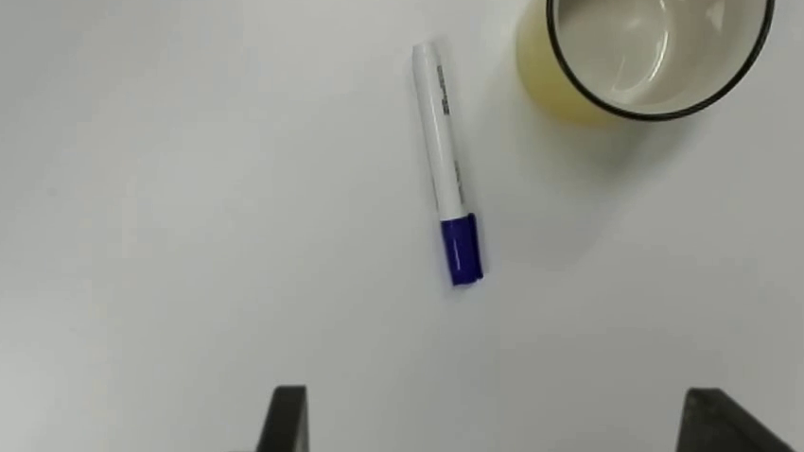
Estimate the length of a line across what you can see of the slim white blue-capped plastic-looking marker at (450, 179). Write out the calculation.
Actual size ≈ 13.3 cm
Edge pixels: (425, 41), (469, 282)
Size in the image = √((469 - 425)² + (282 - 41)²) = 245 px
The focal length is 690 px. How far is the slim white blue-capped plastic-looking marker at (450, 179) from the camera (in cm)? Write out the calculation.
Distance from the camera = focal length · actual size / size in the image = 690 · 13.3 / 245 = 37.5 cm
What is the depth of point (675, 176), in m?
0.397
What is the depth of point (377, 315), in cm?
41.0
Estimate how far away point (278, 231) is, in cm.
39.9
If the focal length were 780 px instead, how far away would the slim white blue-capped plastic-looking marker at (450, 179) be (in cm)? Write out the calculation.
Distance from the camera = focal length · actual size / size in the image = 780 · 13.3 / 245 = 42.3 cm
